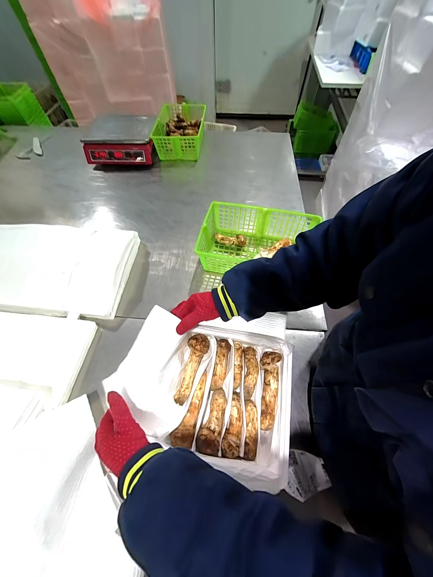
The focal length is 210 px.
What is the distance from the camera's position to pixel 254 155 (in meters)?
0.904

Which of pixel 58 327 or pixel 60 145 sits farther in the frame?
pixel 60 145

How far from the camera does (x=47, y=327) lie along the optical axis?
1.832ft

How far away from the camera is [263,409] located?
38.6 cm

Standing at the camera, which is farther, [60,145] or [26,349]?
[60,145]

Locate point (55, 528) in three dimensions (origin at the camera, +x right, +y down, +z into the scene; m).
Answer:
(-0.277, 0.414, 0.357)

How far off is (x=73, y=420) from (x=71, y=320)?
9.79 inches

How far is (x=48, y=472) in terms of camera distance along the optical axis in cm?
37.7

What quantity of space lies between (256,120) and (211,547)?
2.640 meters

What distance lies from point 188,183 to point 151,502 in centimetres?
93.3

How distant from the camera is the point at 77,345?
0.536 meters

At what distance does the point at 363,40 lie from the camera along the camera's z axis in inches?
48.19

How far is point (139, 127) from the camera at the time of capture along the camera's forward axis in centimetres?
92.1

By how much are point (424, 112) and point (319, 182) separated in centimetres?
94.9

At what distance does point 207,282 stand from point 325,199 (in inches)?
50.23

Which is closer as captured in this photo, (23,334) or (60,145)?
(23,334)

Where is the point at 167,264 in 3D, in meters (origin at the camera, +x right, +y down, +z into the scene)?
(-0.160, -0.077, 0.670)

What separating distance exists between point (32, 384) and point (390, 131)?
1.661 metres

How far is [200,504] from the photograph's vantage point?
0.206 m

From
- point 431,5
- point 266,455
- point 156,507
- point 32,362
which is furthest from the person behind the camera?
point 431,5

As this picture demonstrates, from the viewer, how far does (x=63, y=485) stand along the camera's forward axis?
0.379 meters

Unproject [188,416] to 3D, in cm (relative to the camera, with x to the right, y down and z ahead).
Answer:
(-5.2, 23.1, 37.5)

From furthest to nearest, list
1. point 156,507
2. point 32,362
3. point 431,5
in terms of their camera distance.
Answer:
point 431,5 > point 32,362 > point 156,507
